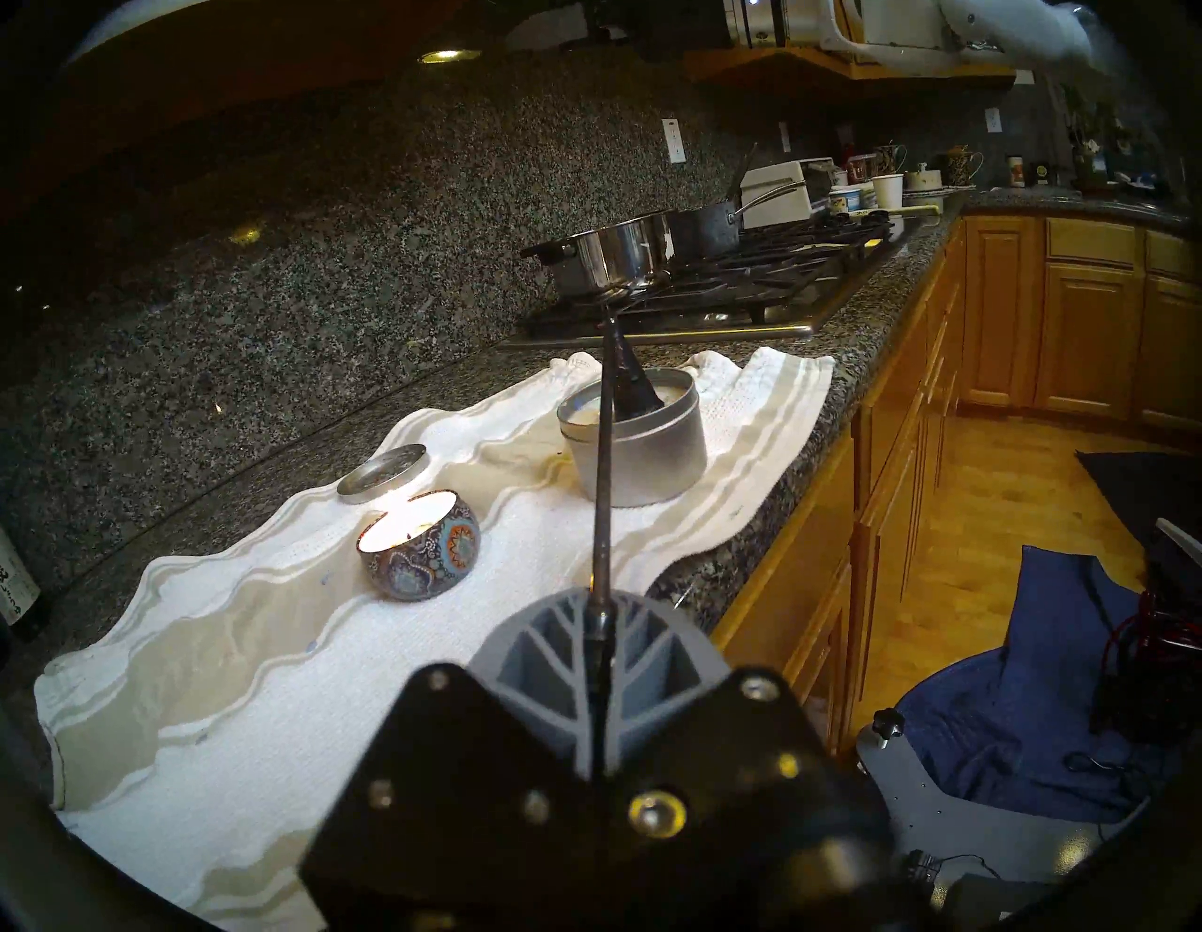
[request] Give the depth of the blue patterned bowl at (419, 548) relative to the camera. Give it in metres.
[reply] 0.211 m
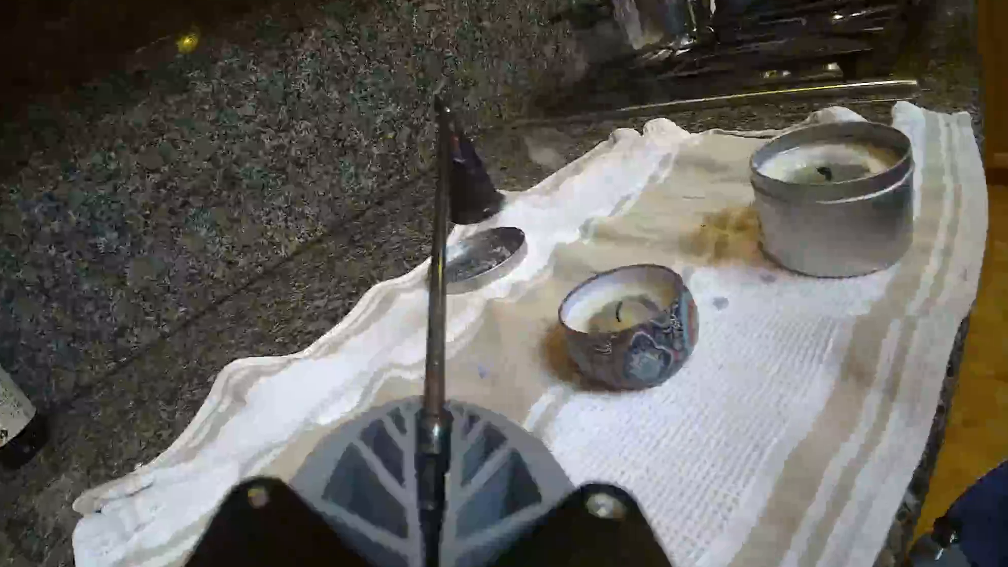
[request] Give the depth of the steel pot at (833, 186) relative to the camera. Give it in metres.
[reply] 0.200 m
